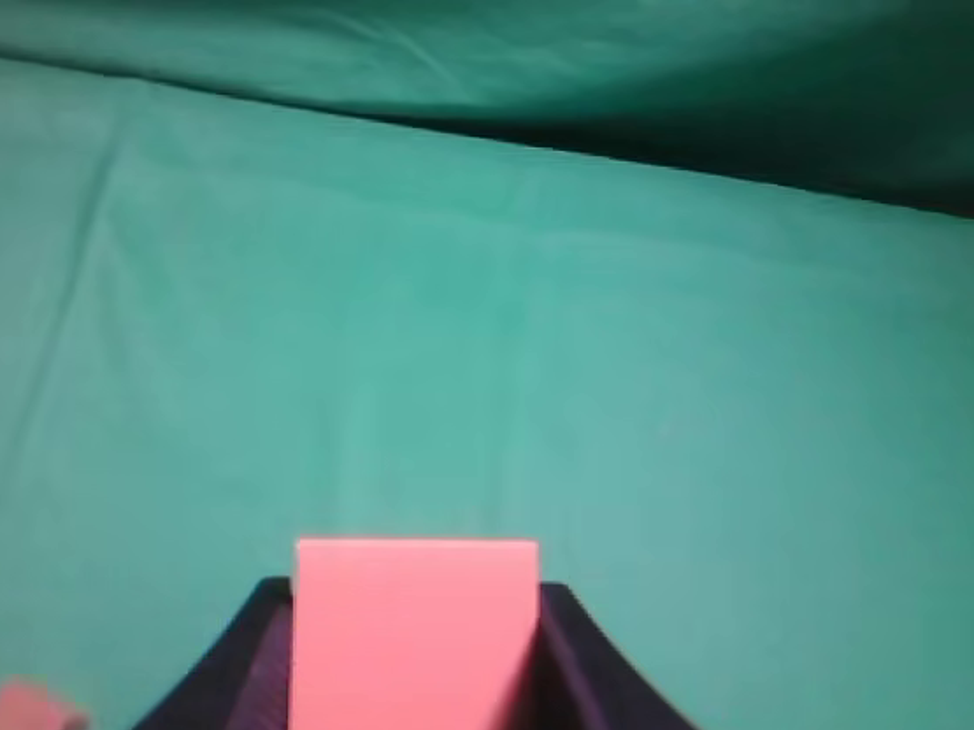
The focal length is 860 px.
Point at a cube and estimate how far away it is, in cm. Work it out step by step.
Pixel: (415, 632)
Edge pixels: (292, 665), (529, 670)
Size in the image = sqrt((529 - 292)^2 + (670 - 665)^2) = 237 px
True size ≈ 3.0 cm
Distance from the camera = focal length * true size / size in the image = 860 * 3.0 / 237 = 10.9 cm
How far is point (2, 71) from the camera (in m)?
0.492
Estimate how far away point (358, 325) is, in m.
0.435
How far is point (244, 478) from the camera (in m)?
0.402
